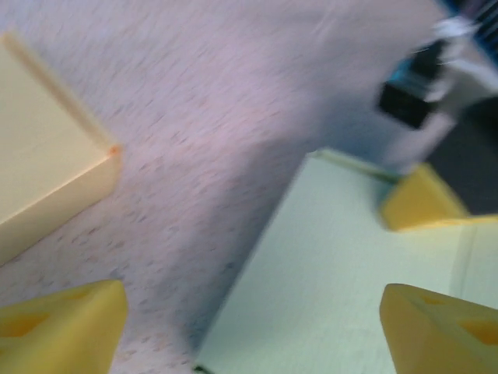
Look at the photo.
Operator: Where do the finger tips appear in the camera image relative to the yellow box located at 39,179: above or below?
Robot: Below.
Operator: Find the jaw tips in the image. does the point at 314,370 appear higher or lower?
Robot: Lower.
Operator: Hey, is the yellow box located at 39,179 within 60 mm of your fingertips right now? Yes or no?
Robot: No.
